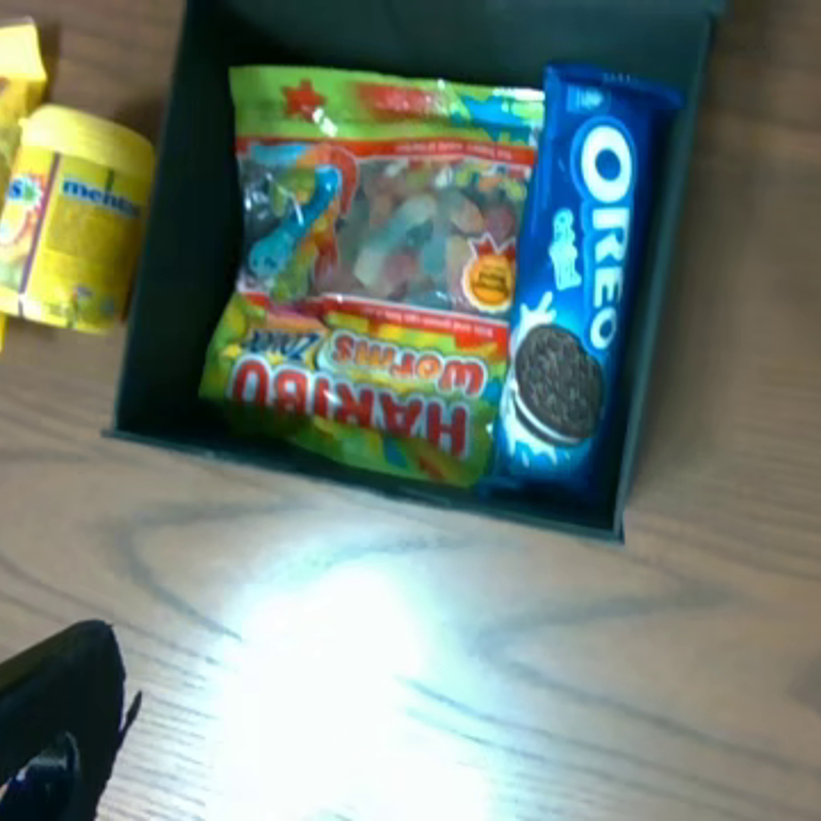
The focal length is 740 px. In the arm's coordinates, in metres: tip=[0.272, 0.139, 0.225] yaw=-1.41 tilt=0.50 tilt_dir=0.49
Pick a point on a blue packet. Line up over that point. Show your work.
Blue packet: pixel (607, 110)
Going straight down, the gripper lands at: (556, 528)
Offset right in the picture: about 0.018 m
Offset up in the picture: about 0.158 m
Picture right, in the arm's axes = (cos(yaw), sin(yaw)) = (cos(-1.41), sin(-1.41)) = (0.160, -0.987)
Picture up, in the arm's axes = (-sin(yaw), cos(yaw)) = (0.987, 0.160)
Move = offset right * picture right + offset up * picture up = 0.018 * (0.160, -0.987) + 0.158 * (0.987, 0.160) = (0.159, 0.008) m
Target = tip + move = (0.272, 0.139) + (0.159, 0.008) = (0.431, 0.147) m
Distance to move = sqrt(0.159^2 + 0.008^2) = 0.159 m
Lined up before the move (within 0.02 m)? 0.159 >= 0.02, so no
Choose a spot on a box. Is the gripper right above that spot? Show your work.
Box: pixel (491, 44)
Going straight down, the gripper lands at: (556, 528)
Offset right in the picture: about -0.027 m
Offset up in the picture: about 0.183 m
Picture right, in the arm's axes = (cos(yaw), sin(yaw)) = (cos(-1.41), sin(-1.41)) = (0.160, -0.987)
Picture up, in the arm's axes = (-sin(yaw), cos(yaw)) = (0.987, 0.160)
Move = offset right * picture right + offset up * picture up = -0.027 * (0.160, -0.987) + 0.183 * (0.987, 0.160) = (0.176, 0.056) m
Target = tip + move = (0.272, 0.139) + (0.176, 0.056) = (0.448, 0.195) m
Distance to move = sqrt(0.176^2 + 0.056^2) = 0.185 m
Lined up (within 0.02 m)? 0.185 >= 0.02, so no
